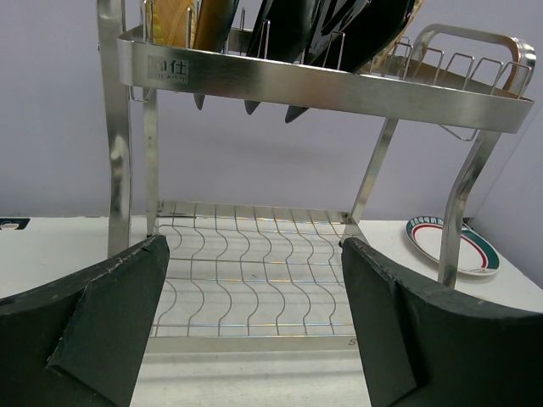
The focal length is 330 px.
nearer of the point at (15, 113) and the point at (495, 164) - The point at (15, 113).
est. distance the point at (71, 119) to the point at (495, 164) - 92 centimeters.
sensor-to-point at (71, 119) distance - 55 centimeters.
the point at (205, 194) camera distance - 69 centimeters.
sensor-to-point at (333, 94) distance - 26 centimeters.
